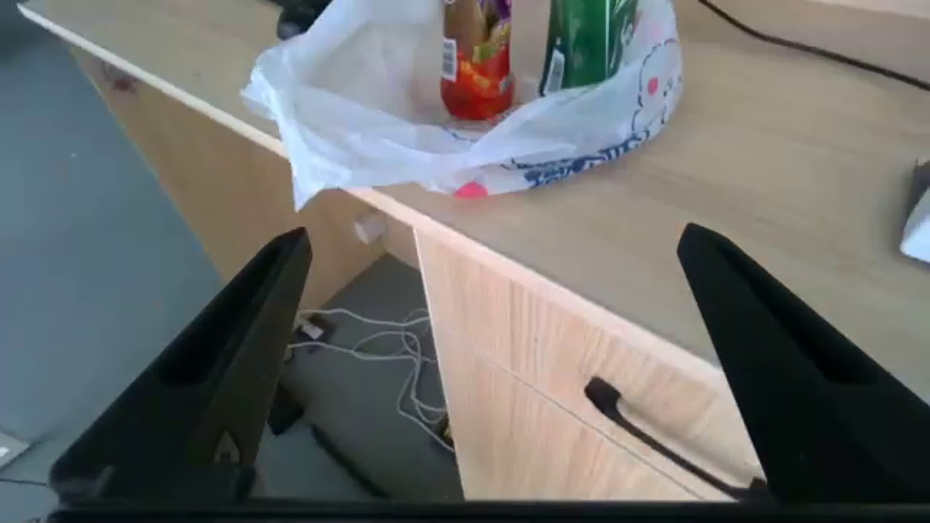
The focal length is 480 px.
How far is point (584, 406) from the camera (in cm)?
34.7
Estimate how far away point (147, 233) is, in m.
1.794
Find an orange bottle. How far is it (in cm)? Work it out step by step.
Position in the image: (475, 87)
Endpoints: (443, 60), (509, 60)
Span in the image = 509 - 443 = 66 px
Actual span ≈ 5.4 cm
Distance from the camera = focal length · actual span / span in the image = 480 · 5.4 / 66 = 39.3 cm
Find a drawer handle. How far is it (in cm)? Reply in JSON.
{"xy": [602, 392], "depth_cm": 31.5}
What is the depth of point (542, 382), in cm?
36.6
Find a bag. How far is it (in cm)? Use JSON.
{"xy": [343, 84], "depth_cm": 38.1}
